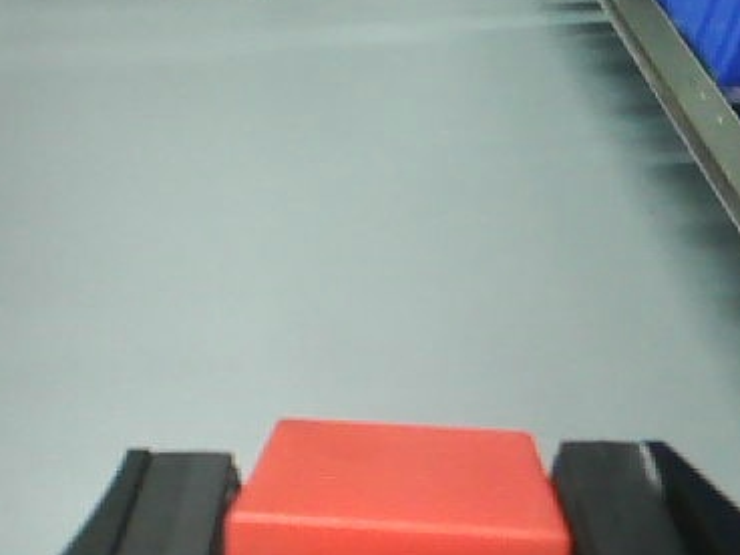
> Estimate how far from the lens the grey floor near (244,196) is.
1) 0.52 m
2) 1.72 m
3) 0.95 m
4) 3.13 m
2)
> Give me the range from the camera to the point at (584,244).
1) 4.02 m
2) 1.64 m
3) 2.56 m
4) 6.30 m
2)
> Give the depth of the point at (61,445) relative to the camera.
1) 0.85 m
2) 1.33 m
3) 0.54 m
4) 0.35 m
2)
